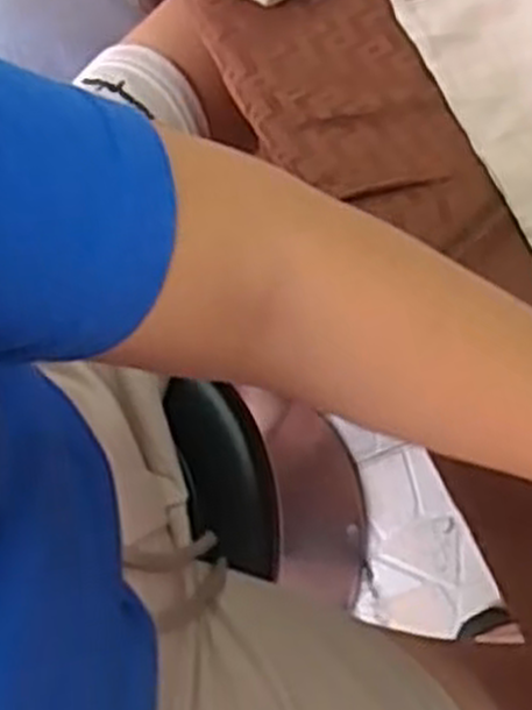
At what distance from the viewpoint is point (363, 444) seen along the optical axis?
1.074 metres

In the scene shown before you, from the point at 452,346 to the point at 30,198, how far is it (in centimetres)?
15.0

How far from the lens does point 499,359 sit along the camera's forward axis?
328 mm

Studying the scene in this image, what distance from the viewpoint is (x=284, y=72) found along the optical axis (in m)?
0.500

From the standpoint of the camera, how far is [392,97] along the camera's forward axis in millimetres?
487

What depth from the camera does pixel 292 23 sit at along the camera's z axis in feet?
1.661

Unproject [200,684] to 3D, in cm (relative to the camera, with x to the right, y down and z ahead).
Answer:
(-2.9, 16.7, 53.9)

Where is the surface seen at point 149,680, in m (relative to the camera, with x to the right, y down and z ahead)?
(-0.049, 0.145, 0.482)

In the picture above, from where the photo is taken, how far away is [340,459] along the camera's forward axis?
1.088 meters

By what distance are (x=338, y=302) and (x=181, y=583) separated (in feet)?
0.832

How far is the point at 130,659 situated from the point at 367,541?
0.644m

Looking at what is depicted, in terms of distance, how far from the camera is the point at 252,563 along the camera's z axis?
0.626m

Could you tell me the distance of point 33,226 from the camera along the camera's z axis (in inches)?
9.99

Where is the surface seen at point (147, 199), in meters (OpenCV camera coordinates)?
(-0.034, -0.045, 0.267)

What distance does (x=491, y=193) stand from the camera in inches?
18.39
